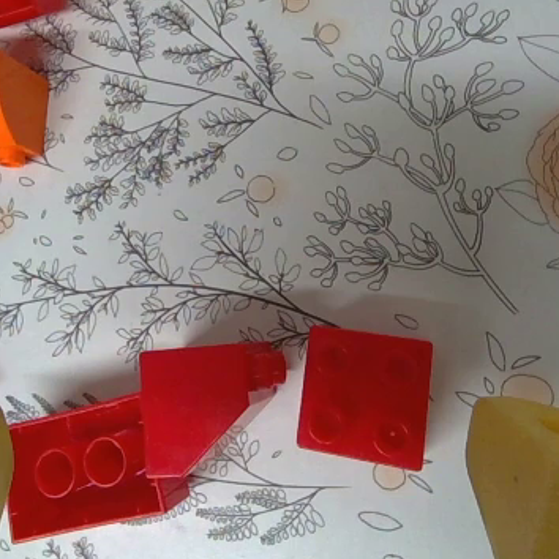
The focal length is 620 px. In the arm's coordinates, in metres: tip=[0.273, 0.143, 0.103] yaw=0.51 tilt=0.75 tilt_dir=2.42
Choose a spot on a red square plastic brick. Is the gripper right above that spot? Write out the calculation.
Red square plastic brick: at (365, 393)
Spot straight below the gripper: (318, 399)
Error right in the picture ~ 0.012 m
Error up in the picture ~ 0.001 m
Picture right, in the arm's axes = (cos(yaw), sin(yaw)) = (cos(0.51), sin(0.51)) = (0.873, 0.488)
Picture up, in the arm's axes = (-sin(yaw), cos(yaw)) = (-0.488, 0.873)
Move = error right * picture right + error up * picture up = 0.012 * (0.873, 0.488) + 0.001 * (-0.488, 0.873) = (0.010, 0.007) m
Target = tip + move = (0.273, 0.143) + (0.010, 0.007) = (0.283, 0.150) m
Distance to move = sqrt(0.010**2 + 0.007**2) = 0.012 m
Lined up (within 0.02 m)? 0.012 < 0.02, so yes
